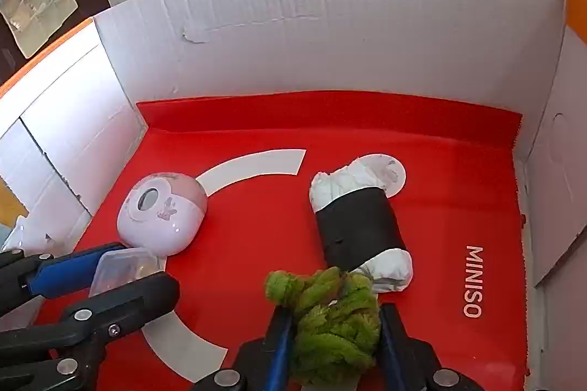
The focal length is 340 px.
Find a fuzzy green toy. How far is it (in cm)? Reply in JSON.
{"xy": [334, 307], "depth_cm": 10.6}
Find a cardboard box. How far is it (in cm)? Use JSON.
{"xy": [376, 21], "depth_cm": 14.0}
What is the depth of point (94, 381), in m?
0.08
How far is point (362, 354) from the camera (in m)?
0.10
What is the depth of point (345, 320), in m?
0.10
